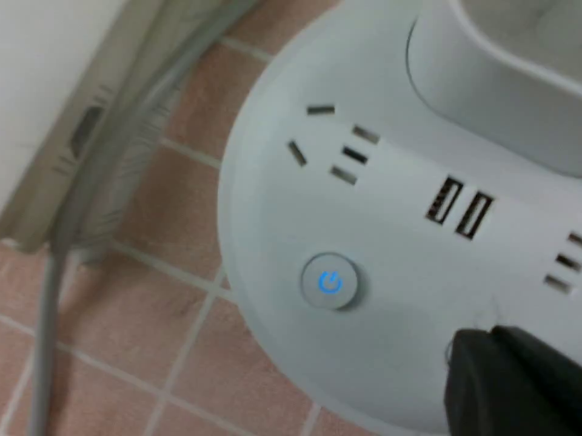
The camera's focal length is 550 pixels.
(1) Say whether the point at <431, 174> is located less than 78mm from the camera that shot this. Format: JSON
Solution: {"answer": false}
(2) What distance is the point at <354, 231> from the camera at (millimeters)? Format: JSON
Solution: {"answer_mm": 148}
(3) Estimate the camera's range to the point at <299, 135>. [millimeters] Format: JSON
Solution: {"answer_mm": 151}
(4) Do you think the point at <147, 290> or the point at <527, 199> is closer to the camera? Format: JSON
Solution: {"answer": "point at <527, 199>"}
